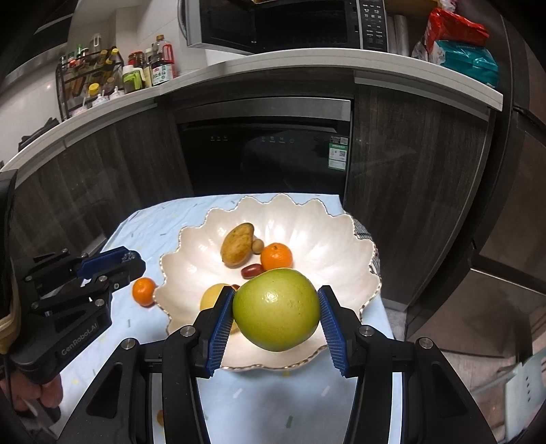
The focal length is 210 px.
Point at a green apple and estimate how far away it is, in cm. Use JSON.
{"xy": [277, 309], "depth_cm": 9.2}
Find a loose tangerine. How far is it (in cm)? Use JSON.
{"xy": [144, 290], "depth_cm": 26.4}
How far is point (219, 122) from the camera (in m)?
0.546
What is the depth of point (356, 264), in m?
0.259
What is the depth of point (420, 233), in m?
0.465
